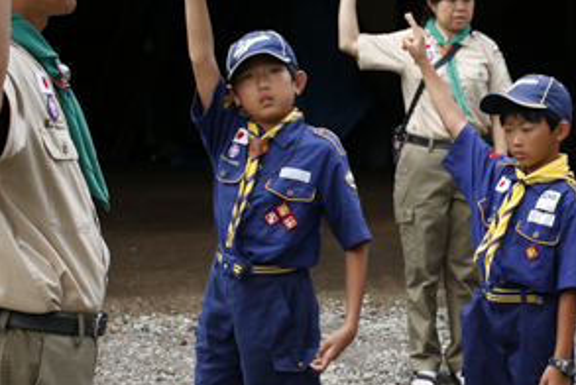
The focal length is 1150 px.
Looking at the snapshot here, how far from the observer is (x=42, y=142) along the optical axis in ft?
6.98

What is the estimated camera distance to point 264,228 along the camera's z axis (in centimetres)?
327

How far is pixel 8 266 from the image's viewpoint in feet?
6.86

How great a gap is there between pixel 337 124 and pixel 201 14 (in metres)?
9.28

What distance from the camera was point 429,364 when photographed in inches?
209

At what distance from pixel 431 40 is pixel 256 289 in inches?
98.3

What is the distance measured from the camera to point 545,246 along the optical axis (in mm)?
3247

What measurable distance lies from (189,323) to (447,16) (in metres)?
2.43

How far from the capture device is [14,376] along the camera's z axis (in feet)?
6.94

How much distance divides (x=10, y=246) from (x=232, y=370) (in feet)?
4.43

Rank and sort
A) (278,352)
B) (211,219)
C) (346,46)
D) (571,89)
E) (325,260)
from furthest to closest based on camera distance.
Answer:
(571,89) → (211,219) → (325,260) → (346,46) → (278,352)

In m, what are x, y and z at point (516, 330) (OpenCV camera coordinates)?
(0.66, 0.40, 3.28)

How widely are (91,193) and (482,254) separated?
52.3 inches

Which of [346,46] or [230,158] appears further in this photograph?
[346,46]

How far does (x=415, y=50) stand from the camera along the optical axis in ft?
11.3

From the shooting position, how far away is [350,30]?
15.6 feet

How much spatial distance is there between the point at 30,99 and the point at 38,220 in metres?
0.22

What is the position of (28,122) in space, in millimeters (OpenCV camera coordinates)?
(-462, -125, 2094)

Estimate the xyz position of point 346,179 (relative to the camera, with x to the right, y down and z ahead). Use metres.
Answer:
(0.17, -0.04, 3.35)

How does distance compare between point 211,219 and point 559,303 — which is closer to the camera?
point 559,303

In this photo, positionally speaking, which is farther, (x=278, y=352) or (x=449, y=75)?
(x=449, y=75)

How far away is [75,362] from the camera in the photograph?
2196mm

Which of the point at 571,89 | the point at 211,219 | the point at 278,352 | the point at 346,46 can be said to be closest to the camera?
the point at 278,352
